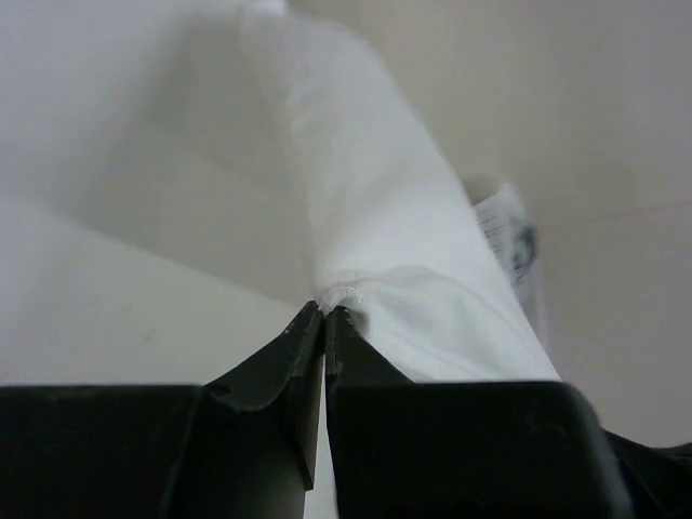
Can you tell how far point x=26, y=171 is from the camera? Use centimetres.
22.9 centimetres.
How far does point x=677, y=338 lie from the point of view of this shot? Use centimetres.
70.7 centimetres.
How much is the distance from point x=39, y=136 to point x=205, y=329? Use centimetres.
15.7 centimetres.
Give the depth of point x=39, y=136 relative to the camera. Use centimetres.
23.7 centimetres.
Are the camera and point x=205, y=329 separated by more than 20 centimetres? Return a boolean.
True
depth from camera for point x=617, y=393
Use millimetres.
735 millimetres.
